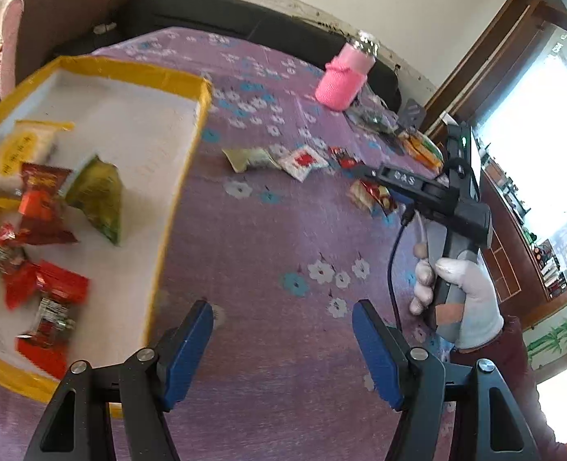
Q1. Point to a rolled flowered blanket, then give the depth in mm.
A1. no rolled flowered blanket visible

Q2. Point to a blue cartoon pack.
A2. blue cartoon pack not found

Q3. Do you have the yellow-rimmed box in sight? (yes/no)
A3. yes

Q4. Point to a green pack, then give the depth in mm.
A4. (99, 199), 129 millimetres

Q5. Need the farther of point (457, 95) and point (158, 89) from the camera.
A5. point (457, 95)

